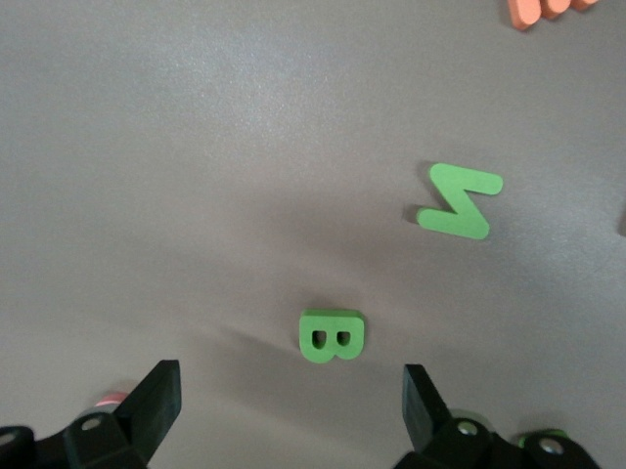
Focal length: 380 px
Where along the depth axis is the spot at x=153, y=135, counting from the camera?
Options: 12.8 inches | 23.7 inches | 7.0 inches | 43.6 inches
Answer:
7.0 inches
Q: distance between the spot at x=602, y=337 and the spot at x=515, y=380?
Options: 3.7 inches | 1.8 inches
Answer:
1.8 inches
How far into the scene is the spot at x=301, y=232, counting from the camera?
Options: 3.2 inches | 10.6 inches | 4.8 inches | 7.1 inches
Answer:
7.1 inches
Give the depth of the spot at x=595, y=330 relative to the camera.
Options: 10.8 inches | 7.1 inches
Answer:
7.1 inches
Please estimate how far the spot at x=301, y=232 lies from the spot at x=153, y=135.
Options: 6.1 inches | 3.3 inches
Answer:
3.3 inches
